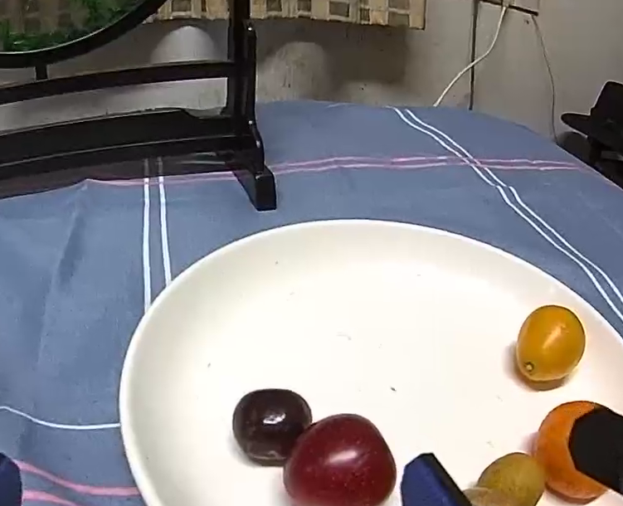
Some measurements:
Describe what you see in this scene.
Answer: A white plate holding small round fruit-like items in dark purple, red, yellow, orange and olive green sits on a blue tablecloth with white and pink stripes. Behind it is a black stand holding a round object with green in it, and a pale wall with a cable is in the background. Parts of the gripper show at the lower edges.
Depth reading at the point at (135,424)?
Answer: 0.170 metres
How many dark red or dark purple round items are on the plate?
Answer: Two
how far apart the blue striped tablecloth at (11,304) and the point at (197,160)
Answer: 0.266 metres
